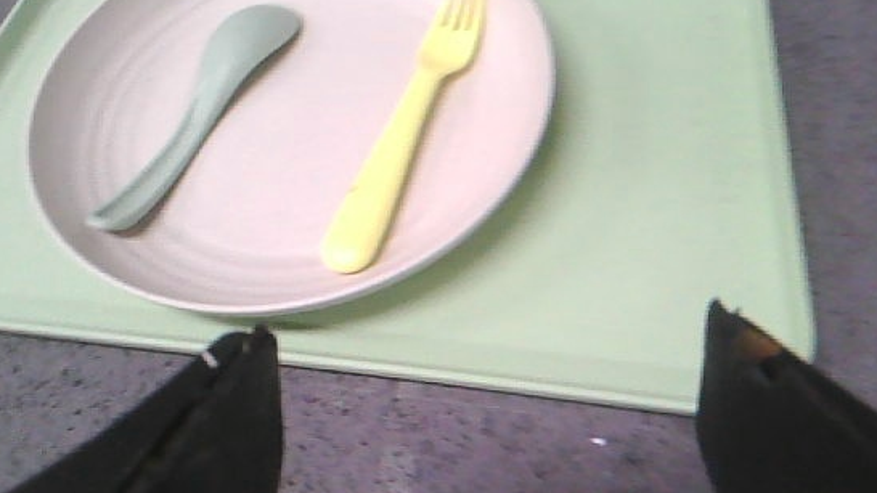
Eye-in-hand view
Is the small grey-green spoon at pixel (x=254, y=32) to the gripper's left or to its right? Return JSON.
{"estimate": "left"}
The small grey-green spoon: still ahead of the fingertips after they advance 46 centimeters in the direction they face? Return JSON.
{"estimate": false}
